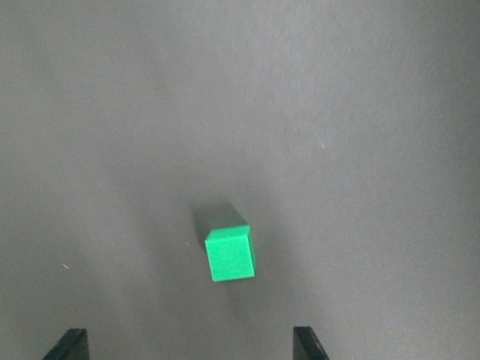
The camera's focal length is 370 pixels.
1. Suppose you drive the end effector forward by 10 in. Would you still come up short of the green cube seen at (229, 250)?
No
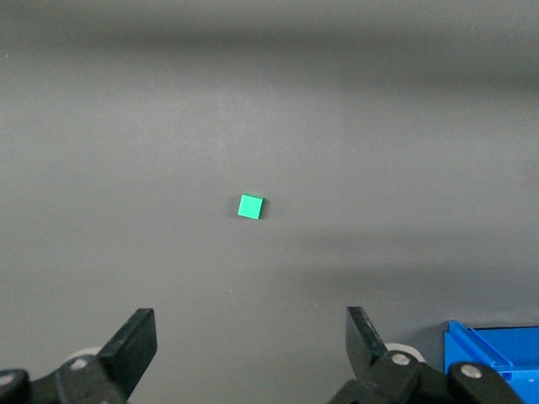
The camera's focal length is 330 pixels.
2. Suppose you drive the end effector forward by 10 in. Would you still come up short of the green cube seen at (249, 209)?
Yes
